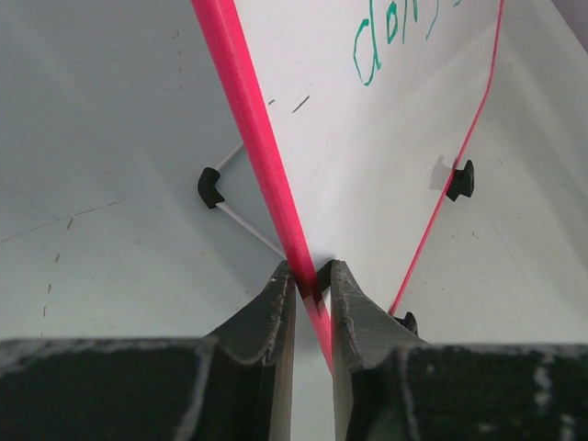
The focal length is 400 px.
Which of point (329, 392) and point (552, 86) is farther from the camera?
point (552, 86)

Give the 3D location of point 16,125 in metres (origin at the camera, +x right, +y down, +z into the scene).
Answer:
(-0.149, -0.051, 0.222)

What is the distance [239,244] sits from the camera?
247mm

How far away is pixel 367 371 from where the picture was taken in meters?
0.043

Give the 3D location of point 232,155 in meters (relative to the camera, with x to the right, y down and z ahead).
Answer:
(-0.040, -0.043, 0.268)

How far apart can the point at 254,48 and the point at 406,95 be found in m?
0.102

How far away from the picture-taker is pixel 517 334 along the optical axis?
1.032ft

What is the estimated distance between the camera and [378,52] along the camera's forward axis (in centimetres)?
12.6

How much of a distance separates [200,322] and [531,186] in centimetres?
36.0

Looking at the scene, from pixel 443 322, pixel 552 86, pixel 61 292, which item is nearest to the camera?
pixel 61 292

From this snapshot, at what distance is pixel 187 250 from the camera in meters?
0.234

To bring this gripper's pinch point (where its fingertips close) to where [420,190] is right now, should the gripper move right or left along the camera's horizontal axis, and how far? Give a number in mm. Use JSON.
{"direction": "right", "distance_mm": 64}

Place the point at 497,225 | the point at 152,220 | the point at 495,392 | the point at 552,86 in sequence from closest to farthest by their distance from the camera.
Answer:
1. the point at 495,392
2. the point at 152,220
3. the point at 497,225
4. the point at 552,86

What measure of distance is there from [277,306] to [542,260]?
358 millimetres

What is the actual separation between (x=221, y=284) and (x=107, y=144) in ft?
0.346

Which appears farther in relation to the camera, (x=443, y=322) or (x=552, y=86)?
(x=552, y=86)

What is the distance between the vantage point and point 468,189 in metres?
0.325

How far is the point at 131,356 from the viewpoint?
35 millimetres

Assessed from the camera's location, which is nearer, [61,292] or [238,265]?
[61,292]

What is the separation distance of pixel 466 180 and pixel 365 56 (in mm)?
240

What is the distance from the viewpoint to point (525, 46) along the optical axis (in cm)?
50.2

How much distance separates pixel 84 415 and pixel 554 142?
0.537 metres

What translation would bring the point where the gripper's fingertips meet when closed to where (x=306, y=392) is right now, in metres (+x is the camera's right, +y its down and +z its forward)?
(-0.001, 0.081, 0.081)

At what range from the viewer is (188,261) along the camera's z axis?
9.12 inches

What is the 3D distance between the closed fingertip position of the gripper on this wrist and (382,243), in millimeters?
44

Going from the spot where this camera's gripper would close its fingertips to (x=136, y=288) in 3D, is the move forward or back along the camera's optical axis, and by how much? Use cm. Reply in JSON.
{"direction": "forward", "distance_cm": 6.6}

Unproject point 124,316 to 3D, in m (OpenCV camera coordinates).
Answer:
(-0.087, 0.049, 0.208)
